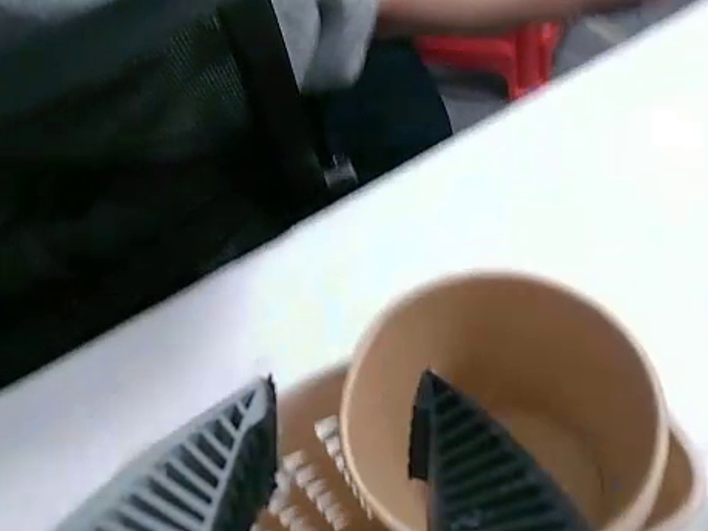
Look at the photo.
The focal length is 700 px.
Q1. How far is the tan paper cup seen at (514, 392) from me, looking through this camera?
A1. approximately 0.205 meters

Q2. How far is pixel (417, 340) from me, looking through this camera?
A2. approximately 0.186 meters

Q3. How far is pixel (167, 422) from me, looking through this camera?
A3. approximately 0.348 meters

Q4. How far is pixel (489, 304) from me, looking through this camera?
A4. approximately 0.181 meters

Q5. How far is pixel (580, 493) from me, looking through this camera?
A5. approximately 0.198 meters

